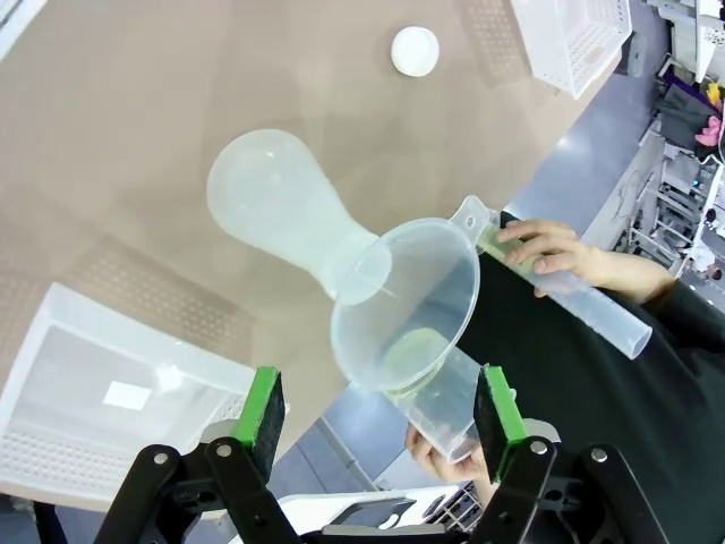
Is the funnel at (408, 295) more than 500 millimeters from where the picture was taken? No
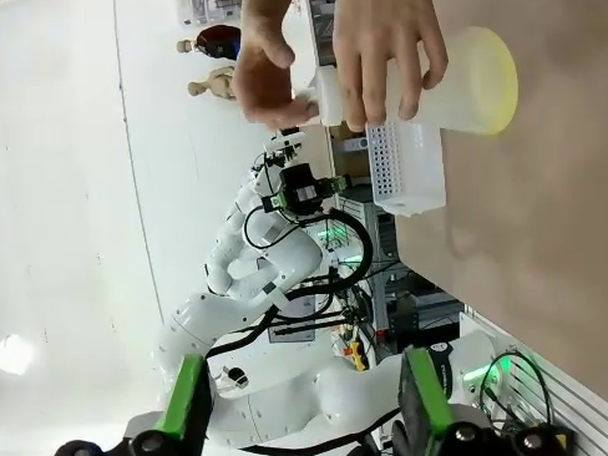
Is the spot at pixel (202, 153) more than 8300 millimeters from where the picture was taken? No
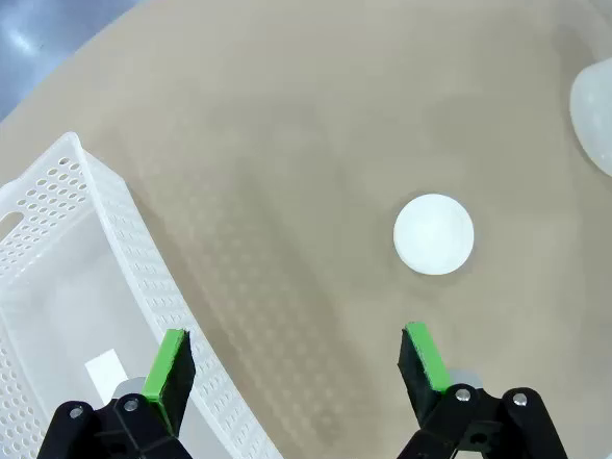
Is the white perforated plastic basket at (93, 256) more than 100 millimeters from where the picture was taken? Yes
